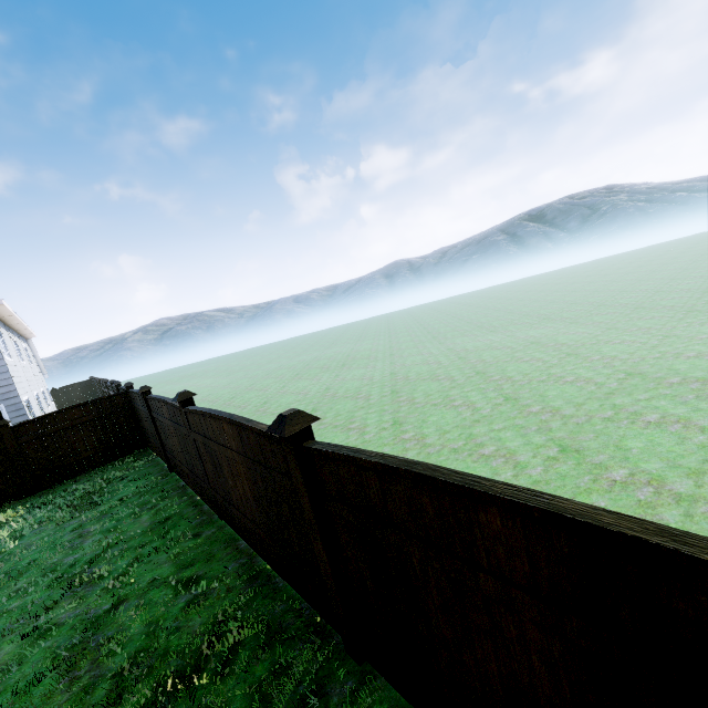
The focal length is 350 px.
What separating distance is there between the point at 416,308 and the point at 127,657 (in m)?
46.1

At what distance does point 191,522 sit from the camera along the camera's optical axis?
6.07 metres

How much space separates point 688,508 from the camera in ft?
12.1

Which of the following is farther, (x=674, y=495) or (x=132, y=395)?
(x=132, y=395)

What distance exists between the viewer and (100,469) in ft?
35.1

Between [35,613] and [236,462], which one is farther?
[35,613]

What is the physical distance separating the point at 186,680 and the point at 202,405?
14.5 meters

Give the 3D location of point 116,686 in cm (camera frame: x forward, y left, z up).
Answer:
(339, 227, -318)

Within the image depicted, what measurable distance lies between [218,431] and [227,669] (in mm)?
2326

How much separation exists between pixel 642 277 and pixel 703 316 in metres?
14.2

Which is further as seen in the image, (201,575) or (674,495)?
(201,575)

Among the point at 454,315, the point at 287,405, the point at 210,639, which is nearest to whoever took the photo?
the point at 210,639

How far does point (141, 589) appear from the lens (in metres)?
4.73

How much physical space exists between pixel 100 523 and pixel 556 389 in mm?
9773

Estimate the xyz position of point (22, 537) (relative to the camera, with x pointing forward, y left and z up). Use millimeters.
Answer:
(7352, 6881, -3802)

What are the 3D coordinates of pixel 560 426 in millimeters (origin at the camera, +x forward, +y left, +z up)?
(6062, -3533, -1241)

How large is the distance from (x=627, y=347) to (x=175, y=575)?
439 inches

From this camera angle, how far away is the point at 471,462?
18.6 ft

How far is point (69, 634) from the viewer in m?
4.25

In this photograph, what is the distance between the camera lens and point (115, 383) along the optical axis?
1378cm

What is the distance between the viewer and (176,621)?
13.1ft

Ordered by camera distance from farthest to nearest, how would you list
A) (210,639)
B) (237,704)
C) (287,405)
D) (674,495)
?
(287,405) → (674,495) → (210,639) → (237,704)

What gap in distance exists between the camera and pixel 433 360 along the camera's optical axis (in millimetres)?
13719
